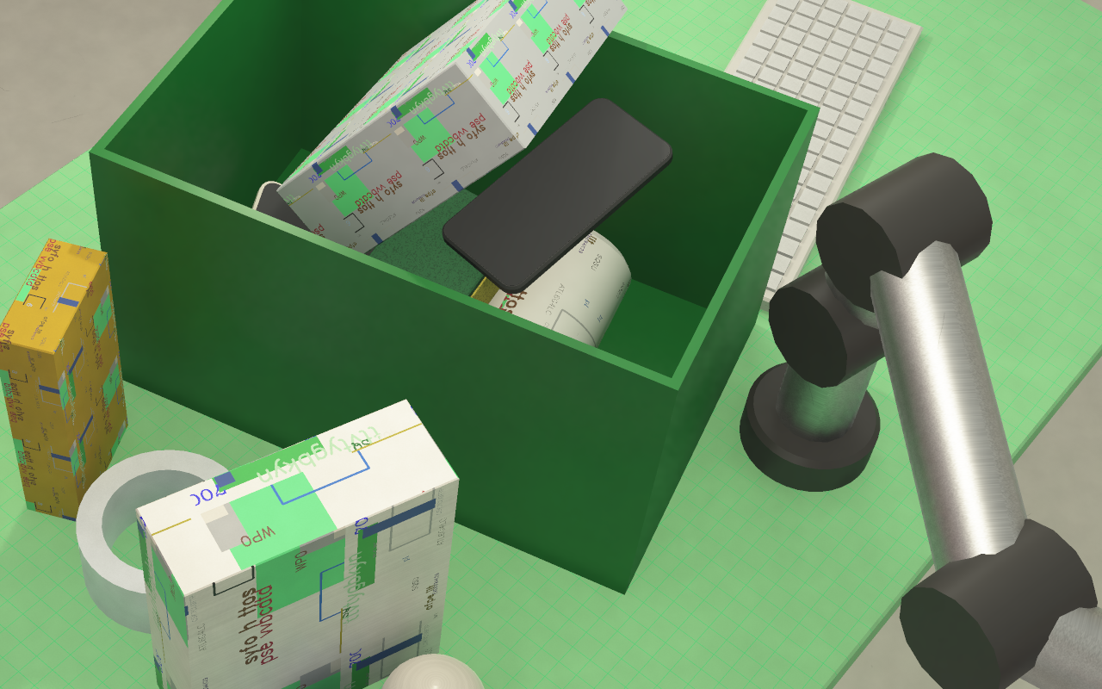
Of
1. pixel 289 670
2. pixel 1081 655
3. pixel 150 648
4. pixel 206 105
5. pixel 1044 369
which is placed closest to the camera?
pixel 1081 655

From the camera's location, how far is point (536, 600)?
1195 mm

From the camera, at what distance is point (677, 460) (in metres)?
1.190

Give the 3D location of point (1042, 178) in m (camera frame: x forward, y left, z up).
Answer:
(1.492, -0.397, 0.134)

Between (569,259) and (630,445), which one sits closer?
(630,445)

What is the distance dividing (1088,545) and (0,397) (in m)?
1.463

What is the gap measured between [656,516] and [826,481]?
132 mm

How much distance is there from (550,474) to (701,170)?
257mm

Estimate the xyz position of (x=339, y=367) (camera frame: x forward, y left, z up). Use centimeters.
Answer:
(115.3, 13.2, -1.4)

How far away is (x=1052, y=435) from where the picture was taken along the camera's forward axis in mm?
2368

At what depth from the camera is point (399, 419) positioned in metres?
1.033

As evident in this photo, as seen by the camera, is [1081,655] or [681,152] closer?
[1081,655]

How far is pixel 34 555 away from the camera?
1177mm

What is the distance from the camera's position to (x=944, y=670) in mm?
997

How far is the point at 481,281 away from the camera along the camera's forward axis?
3.833 ft

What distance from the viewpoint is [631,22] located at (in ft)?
5.113

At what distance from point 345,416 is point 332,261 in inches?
5.72
